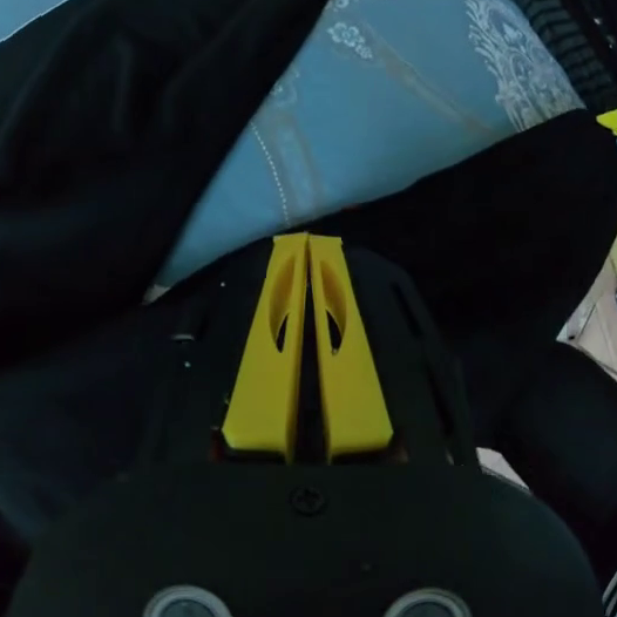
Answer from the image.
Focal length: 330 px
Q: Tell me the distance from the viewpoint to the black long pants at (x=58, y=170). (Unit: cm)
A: 19.5 centimetres.
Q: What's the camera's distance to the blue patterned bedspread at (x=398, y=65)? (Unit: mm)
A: 291 millimetres.
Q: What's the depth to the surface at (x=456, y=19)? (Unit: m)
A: 0.326 metres.
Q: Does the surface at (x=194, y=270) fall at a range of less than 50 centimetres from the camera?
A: Yes.
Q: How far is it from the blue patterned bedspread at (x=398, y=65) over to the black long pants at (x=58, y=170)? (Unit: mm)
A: 353 millimetres.
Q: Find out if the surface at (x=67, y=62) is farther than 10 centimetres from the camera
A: Yes.
